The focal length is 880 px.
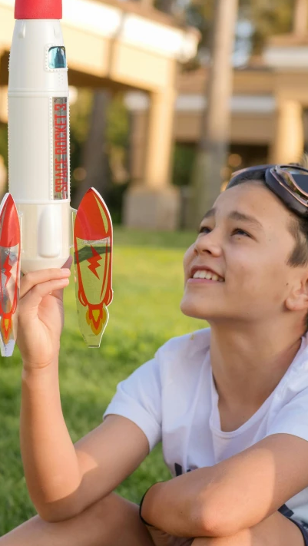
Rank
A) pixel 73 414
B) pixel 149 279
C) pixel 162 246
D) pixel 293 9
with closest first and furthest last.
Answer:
pixel 73 414 → pixel 149 279 → pixel 162 246 → pixel 293 9

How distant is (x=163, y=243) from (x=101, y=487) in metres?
8.92

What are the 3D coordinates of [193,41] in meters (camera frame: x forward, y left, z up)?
(14.95, -0.68, 3.95)

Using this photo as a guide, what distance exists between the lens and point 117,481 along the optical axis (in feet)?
6.80

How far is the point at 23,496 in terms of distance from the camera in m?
2.84

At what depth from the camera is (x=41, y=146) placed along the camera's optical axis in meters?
1.57

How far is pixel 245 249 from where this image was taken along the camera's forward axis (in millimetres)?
1959

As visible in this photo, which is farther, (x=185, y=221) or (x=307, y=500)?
(x=185, y=221)

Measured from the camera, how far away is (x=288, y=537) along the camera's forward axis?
180 centimetres

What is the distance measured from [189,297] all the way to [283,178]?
0.37m

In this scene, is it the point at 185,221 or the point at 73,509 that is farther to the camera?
the point at 185,221

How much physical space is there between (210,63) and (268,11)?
19623mm

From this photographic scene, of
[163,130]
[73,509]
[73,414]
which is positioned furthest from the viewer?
[163,130]

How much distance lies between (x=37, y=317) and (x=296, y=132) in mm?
14888

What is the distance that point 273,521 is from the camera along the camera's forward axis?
179cm

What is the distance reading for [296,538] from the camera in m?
1.81

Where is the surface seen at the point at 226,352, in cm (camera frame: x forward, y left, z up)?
(205, -17, -18)

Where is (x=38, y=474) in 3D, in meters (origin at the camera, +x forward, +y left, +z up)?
(1.89, 0.25, -0.44)

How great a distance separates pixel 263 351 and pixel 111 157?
25837 millimetres

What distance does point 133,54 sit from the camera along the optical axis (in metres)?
13.9

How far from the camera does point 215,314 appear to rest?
192cm

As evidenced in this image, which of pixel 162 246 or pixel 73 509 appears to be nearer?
pixel 73 509

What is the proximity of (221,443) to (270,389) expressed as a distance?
0.17m
